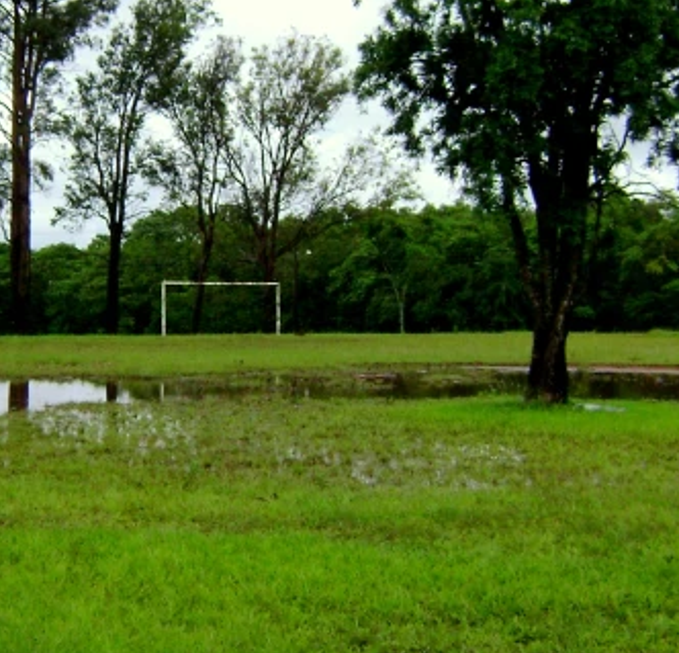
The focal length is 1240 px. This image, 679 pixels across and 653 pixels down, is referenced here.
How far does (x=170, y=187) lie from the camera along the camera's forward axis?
6014 cm

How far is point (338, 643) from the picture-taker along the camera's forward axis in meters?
6.06

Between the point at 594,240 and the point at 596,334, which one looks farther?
the point at 596,334

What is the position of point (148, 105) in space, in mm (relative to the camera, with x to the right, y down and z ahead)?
(-8591, -9929, 55006)

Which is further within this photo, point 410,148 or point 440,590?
point 410,148

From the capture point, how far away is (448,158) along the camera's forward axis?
19861mm

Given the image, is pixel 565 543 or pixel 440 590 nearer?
pixel 440 590

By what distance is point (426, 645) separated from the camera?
6083mm

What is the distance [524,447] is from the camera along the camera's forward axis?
14632 mm

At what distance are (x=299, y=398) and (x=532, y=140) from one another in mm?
6559

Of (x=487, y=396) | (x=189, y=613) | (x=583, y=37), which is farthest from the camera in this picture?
(x=487, y=396)

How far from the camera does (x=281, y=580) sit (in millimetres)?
7210

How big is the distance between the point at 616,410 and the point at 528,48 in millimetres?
5679

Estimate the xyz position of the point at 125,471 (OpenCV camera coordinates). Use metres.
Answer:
(-2.10, 1.42, 12.21)

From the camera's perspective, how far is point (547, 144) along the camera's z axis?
765 inches

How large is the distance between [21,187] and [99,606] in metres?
42.4

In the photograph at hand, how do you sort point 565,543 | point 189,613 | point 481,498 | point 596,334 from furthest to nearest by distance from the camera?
point 596,334 > point 481,498 > point 565,543 > point 189,613

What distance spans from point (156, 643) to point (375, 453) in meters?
8.35

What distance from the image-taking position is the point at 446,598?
6.90 meters

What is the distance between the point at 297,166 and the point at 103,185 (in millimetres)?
11221

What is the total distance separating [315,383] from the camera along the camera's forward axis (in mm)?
26866

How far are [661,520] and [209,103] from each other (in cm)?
5244

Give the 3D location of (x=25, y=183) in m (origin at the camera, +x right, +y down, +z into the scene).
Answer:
(-12.11, -5.51, 47.10)
